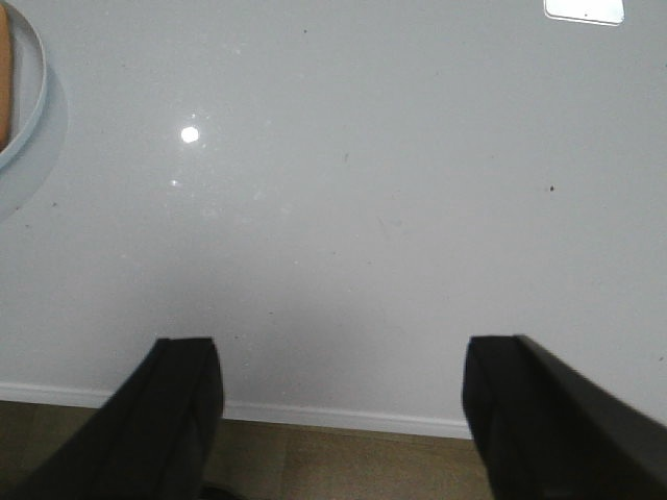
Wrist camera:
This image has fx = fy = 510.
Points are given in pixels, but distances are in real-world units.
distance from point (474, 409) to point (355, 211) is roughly 10.1 in
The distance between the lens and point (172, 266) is 13.1 in.
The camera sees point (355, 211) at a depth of 14.0 in.
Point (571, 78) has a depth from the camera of 16.1 in.
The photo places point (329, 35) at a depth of 16.1 in.
